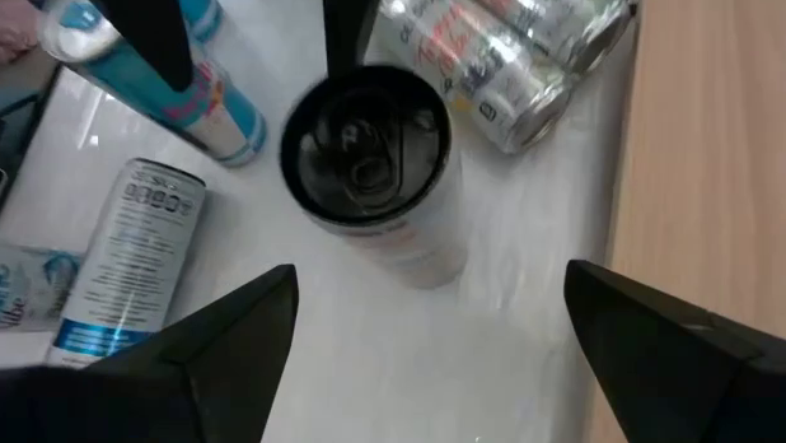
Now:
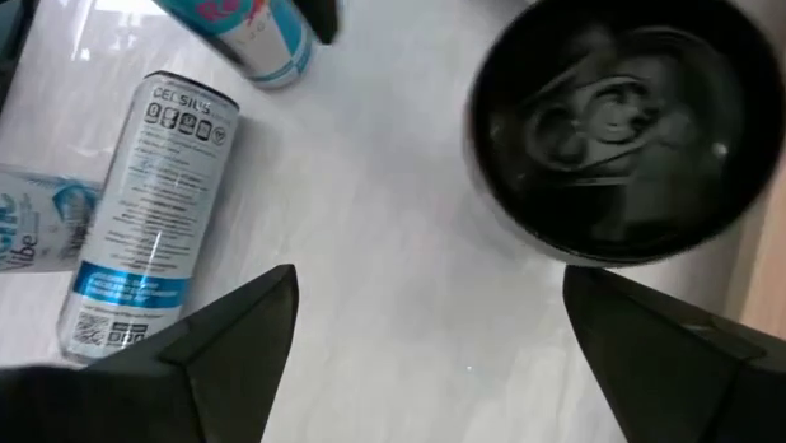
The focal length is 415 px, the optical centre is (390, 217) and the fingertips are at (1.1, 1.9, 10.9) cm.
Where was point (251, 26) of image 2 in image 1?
[209, 119]
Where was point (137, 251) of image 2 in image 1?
[112, 307]
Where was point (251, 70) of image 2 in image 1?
[214, 153]
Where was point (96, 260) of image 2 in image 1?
[75, 317]
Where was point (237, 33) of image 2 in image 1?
[198, 126]
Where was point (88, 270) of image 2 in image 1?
[68, 326]
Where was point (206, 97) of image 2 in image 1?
[175, 177]
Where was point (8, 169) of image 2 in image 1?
[7, 243]
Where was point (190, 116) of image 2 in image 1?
[160, 192]
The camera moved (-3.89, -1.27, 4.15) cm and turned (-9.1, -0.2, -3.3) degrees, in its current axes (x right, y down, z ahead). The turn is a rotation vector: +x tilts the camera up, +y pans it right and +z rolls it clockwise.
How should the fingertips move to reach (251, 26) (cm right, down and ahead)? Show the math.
Match in image 1: (209, 119)
Lens distortion: small
With the camera's turn undone = (209, 119) rotated by (9.1, 0.2, 3.3) degrees = (209, 35)
Parallax in x = 209 - 251 = -42 px
Pixels from centre = 209 - 390 = -181 px
Depth = (focal length * move right - pixels from centre * move ahead) / parallax = (415 * (-3.89) - (-181) * 4.15) / (-42) = (-1614.35 - (-751.15)) / (-42) = -863.2 / (-42) = 20.6 cm
Right of the camera = (x - centre x) * depth / focal length = (251 - 390) * 20.6 / 415 = -6.9 cm
Down from the camera = (y - centre y) * depth / focal length = (26 - 217) * 20.6 / 415 = -9.5 cm
From the fingertips = (right, down, depth) - fingertips = (-6.9, -9.5, 20.6) - (1.1, 1.9, 10.9) = (-8.0, -11.4, 9.7) cm
If I closed now, would that point be between the fingertips? no
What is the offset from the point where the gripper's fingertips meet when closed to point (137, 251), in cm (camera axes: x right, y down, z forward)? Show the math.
Match in image 1: (112, 307)
Lens distortion: small
With the camera's turn undone = (112, 307) rotated by (9.1, 0.2, 3.3) degrees = (116, 224)
Parallax in y = 224 - 251 = -27 px
Pixels from centre = 224 - 217 = 7 px
Depth = (focal length * move down - pixels from centre * move ahead) / parallax = (415 * (-1.27) - 7 * 4.15) / (-27) = (-527.05 - 29.05) / (-27) = -556.1 / (-27) = 20.6 cm
Right of the camera = (x - centre x) * depth / focal length = (137 - 390) * 20.6 / 415 = -12.6 cm
Down from the camera = (y - centre y) * depth / focal length = (251 - 217) * 20.6 / 415 = 1.7 cm
From the fingertips = (right, down, depth) - fingertips = (-12.6, 1.7, 20.6) - (1.1, 1.9, 10.9) = (-13.7, -0.2, 9.7) cm
If I closed now, would that point be between the fingertips? no
